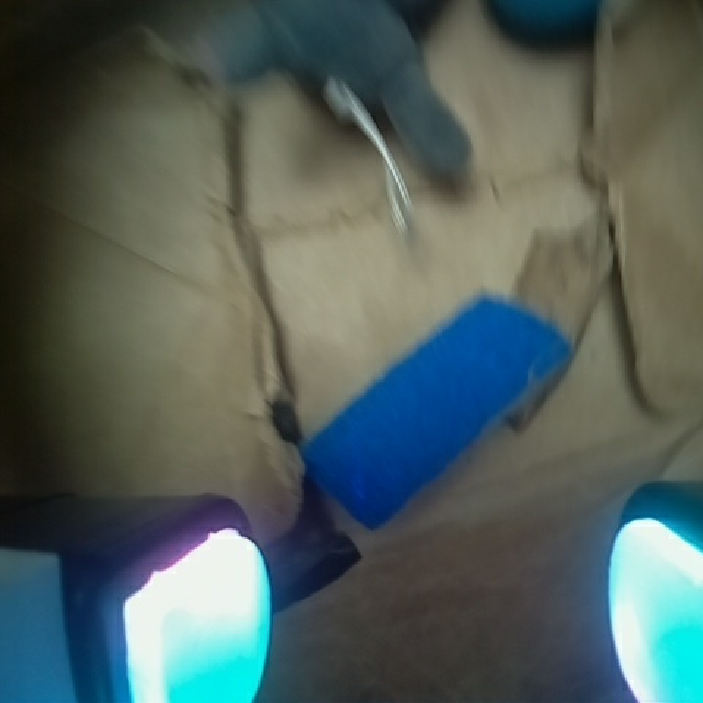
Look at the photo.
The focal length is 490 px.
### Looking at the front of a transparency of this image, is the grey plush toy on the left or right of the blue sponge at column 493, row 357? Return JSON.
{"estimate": "left"}

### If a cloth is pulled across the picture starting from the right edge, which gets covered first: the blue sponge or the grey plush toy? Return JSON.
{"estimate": "the blue sponge"}

